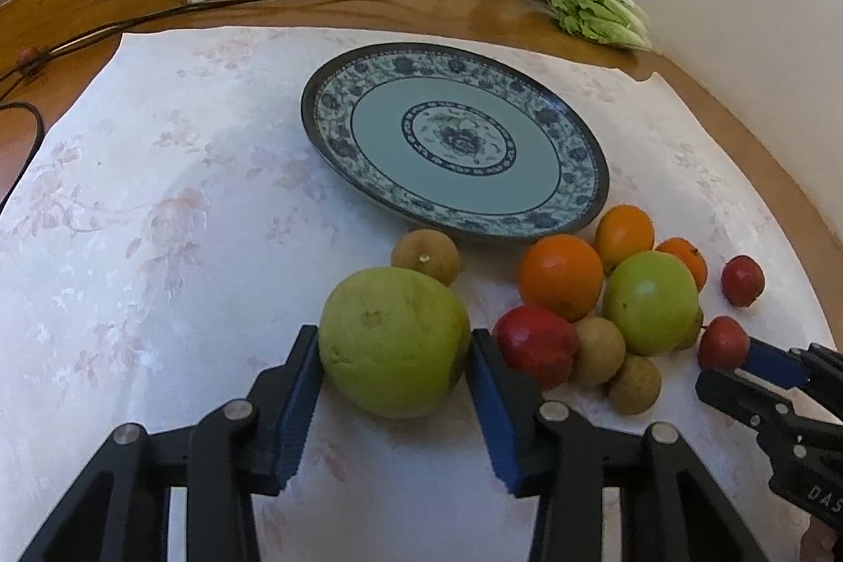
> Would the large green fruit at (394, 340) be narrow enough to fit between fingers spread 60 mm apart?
yes
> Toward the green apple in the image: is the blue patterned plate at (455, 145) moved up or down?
down
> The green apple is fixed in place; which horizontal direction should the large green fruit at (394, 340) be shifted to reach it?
right
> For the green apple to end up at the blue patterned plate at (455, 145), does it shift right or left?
left
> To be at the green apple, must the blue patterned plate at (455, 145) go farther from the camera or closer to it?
closer
